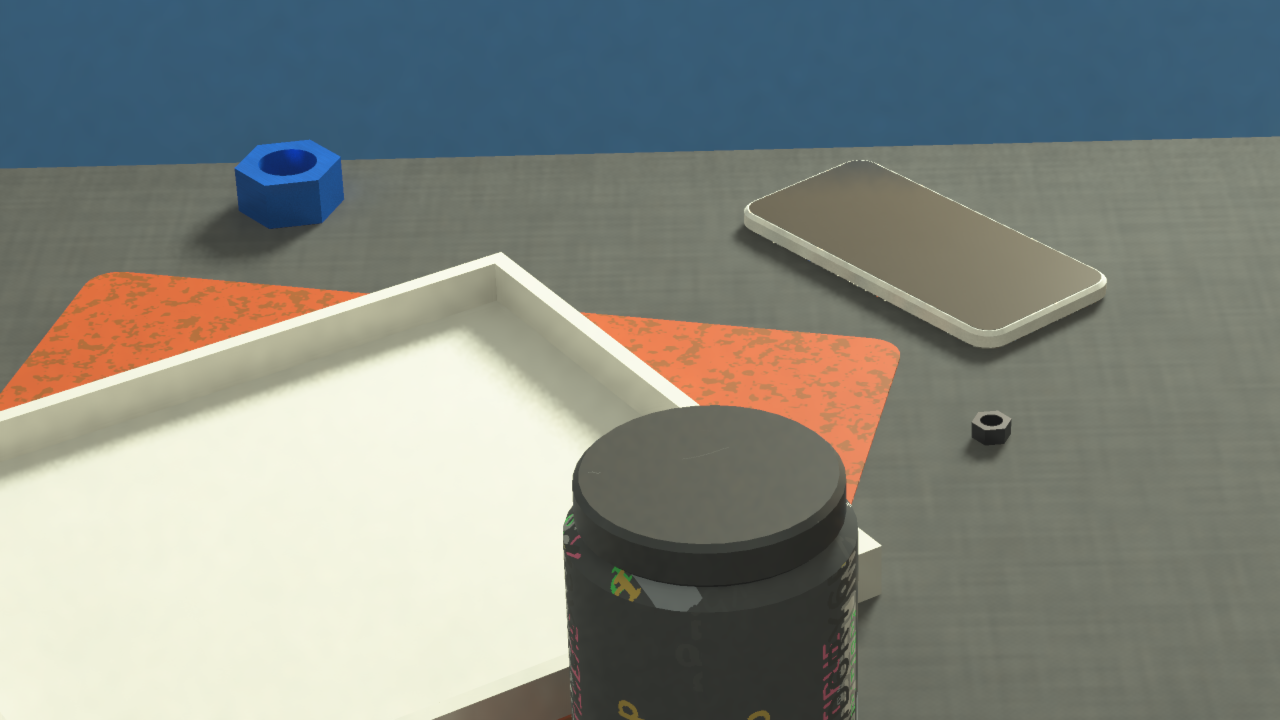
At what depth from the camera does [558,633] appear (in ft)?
3.675

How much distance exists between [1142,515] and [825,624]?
230mm

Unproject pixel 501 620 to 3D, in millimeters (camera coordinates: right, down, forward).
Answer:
(-47, 88, 1128)

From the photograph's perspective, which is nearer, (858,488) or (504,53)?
(858,488)

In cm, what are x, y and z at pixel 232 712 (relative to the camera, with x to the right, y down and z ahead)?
(-13.3, 11.5, 108.7)

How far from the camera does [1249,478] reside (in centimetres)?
119.6

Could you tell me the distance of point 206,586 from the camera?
3.777 feet

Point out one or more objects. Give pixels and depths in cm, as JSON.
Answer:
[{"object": "jar", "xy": [711, 571], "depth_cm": 96.0}, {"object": "nut", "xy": [289, 184], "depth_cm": 137.7}]

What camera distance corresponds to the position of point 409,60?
1728mm

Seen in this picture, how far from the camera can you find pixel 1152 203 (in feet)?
4.531

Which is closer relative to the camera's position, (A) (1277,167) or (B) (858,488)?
(B) (858,488)

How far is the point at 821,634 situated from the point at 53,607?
0.300 m

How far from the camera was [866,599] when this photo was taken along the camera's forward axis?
113.7 cm

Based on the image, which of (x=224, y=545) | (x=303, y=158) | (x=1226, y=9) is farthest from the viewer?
(x=1226, y=9)

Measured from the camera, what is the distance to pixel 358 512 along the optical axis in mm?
1189

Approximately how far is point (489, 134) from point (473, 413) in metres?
0.522

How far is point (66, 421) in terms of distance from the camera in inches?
48.61

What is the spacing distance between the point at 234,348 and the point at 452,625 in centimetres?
18.8
